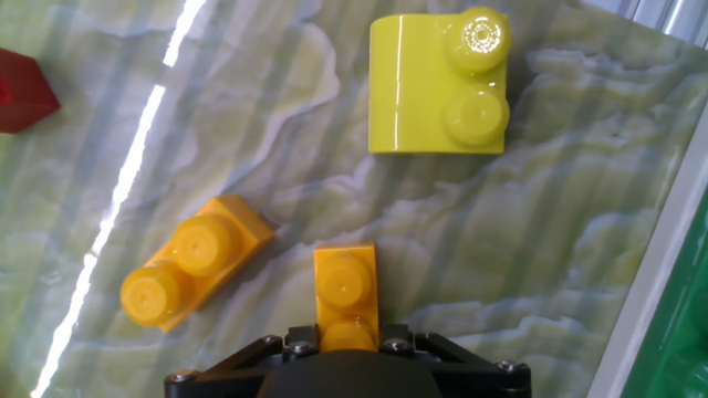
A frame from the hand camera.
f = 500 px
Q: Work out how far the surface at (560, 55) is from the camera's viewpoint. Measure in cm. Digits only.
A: 26.2
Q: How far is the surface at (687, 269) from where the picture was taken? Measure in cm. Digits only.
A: 22.8
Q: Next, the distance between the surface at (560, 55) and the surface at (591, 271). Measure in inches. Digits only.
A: 4.5
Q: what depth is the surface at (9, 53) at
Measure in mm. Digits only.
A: 249
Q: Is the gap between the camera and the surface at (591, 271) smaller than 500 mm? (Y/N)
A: Y
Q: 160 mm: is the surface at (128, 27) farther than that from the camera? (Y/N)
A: Y
